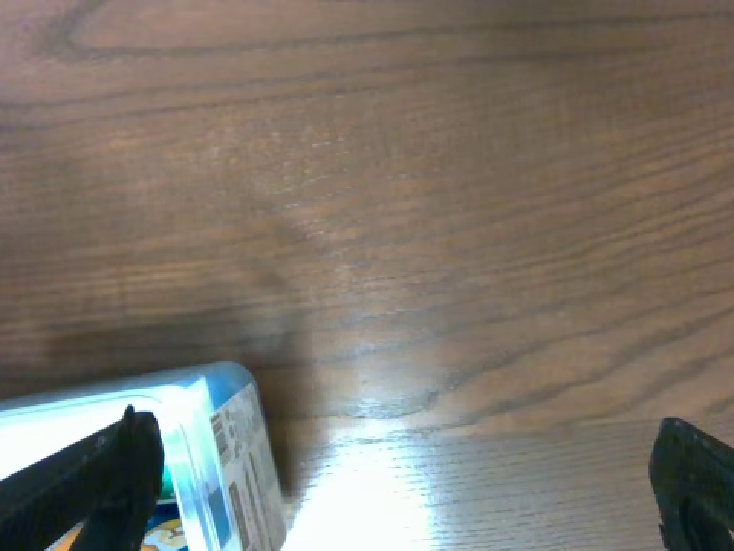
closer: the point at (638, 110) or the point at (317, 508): The point at (638, 110)
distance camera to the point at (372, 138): 26 centimeters
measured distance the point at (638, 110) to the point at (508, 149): 7 centimeters
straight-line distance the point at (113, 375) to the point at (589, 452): 27 centimeters
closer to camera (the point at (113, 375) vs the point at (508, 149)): The point at (508, 149)
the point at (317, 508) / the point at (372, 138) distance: 21 centimeters
